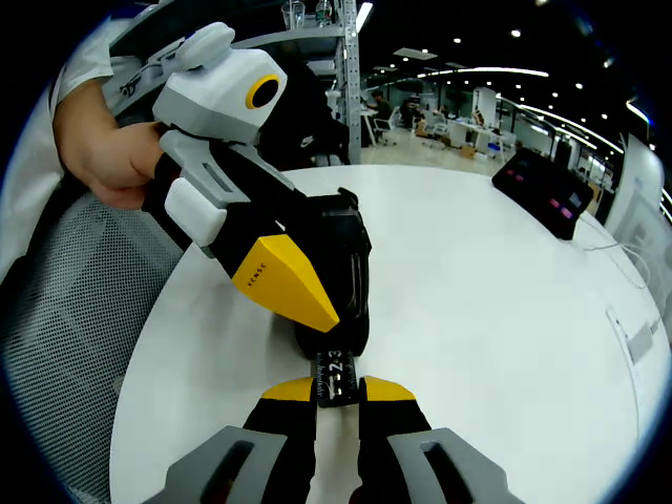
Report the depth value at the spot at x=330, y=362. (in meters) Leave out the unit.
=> 0.127
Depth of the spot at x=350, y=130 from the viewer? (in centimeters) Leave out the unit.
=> 85.6
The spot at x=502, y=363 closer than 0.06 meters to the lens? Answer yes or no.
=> no
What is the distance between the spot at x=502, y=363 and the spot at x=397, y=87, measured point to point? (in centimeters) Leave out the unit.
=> 587.9
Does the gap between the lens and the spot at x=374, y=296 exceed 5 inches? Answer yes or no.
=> yes
